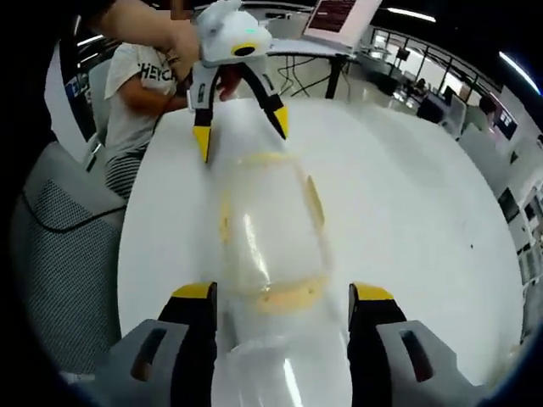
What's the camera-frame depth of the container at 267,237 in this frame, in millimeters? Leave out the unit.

194

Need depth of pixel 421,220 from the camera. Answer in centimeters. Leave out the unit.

22.4

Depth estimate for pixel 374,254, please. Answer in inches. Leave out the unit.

7.5

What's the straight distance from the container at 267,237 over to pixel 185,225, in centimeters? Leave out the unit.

10.0

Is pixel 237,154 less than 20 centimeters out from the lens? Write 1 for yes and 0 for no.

0

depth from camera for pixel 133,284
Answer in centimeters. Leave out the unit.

14.3

